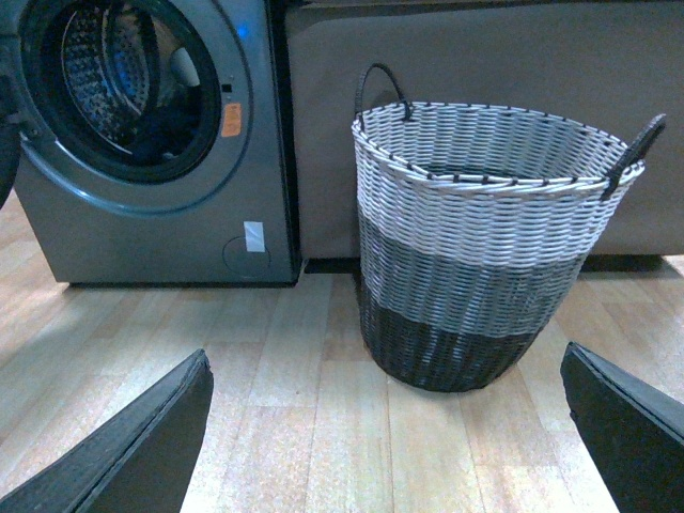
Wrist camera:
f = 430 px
- For this image, determine the depth of point (507,119).
- approximately 85.2 centimeters
- How much extra distance from the camera does point (384,364) have compared with point (529,263)?
- approximately 22.4 centimeters
- I want to know how far point (27,62) is from the camera.
- approximately 78.7 centimeters
